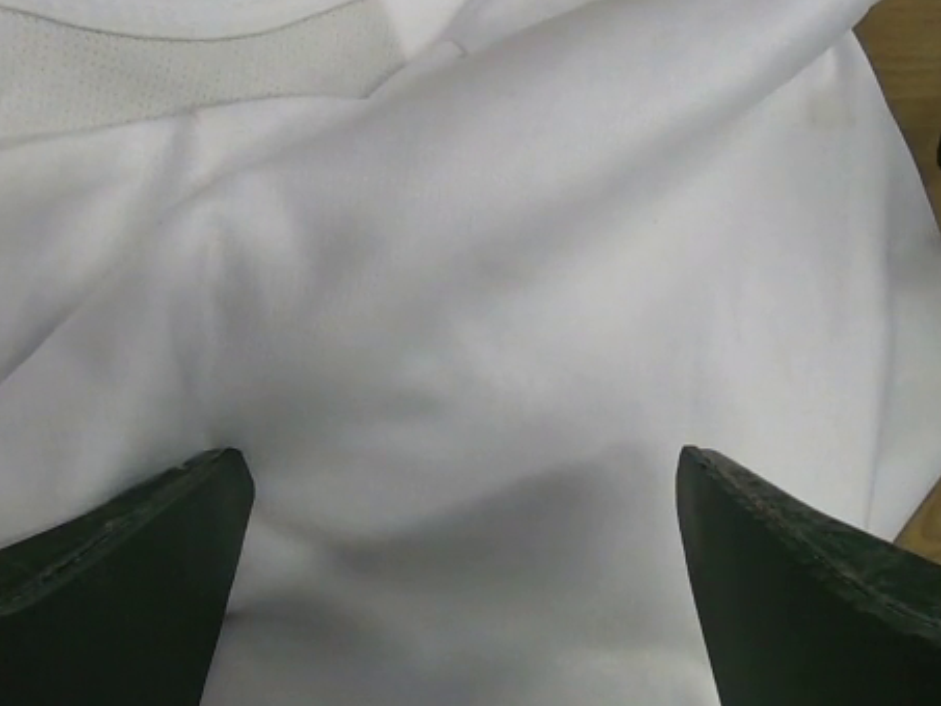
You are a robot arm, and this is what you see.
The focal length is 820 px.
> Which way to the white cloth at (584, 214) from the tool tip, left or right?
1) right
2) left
1)
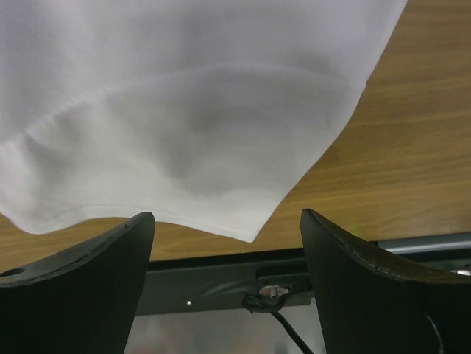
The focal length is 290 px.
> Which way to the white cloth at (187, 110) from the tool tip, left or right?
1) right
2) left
2)
